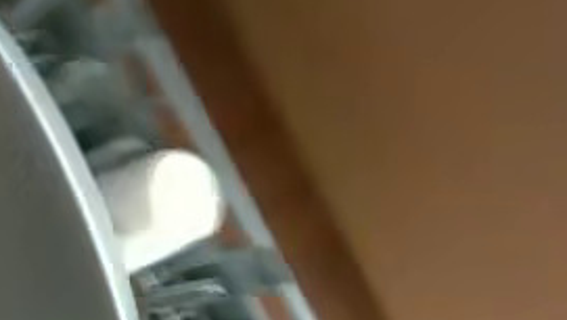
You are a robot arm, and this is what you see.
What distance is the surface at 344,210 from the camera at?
25.4 in

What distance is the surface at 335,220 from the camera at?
25.7 in

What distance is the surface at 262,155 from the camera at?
23.8 in

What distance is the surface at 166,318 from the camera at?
18.9 in

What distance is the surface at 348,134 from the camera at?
24.2 in

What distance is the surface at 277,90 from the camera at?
25.0 in

